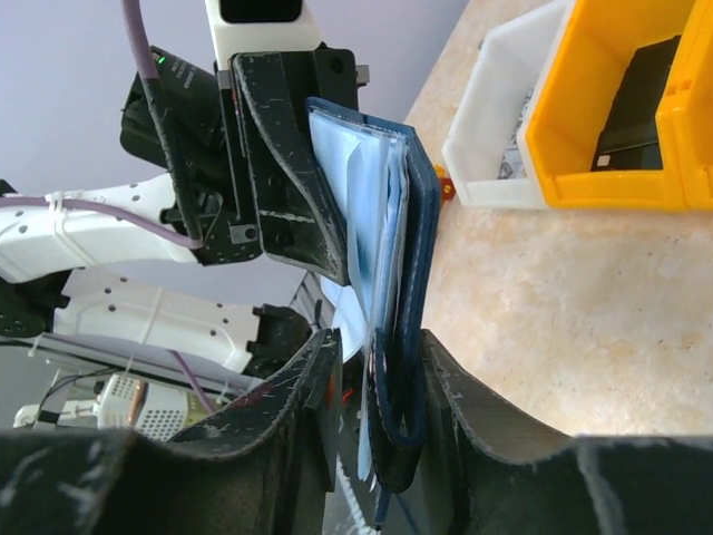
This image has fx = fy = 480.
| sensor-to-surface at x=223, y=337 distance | 53.3 centimetres |
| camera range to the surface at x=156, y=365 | 87.3 centimetres |
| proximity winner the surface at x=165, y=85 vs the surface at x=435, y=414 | The surface at x=435, y=414 |
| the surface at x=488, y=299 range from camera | 47.1 centimetres |
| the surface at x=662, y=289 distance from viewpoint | 32.2 centimetres |
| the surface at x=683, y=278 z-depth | 31.2 centimetres |
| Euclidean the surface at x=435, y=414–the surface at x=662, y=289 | 30.5 centimetres |
